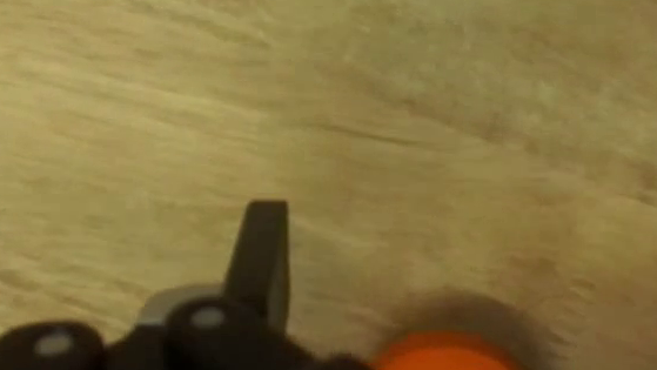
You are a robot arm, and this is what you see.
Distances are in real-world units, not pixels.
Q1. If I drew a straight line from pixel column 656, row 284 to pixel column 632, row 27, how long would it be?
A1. 52 millimetres

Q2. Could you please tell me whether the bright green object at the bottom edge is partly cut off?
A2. It's orange, not green, and yes, it's cut off.

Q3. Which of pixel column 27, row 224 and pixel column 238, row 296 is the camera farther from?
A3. pixel column 27, row 224

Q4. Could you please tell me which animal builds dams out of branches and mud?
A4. The beaver.

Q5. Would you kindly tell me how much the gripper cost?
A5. Sorry, the photo can't show its price.

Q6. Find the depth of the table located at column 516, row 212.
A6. 172 millimetres

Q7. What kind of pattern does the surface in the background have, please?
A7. A streaky wood grain.

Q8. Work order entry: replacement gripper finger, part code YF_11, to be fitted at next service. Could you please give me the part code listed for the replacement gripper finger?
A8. YF_11

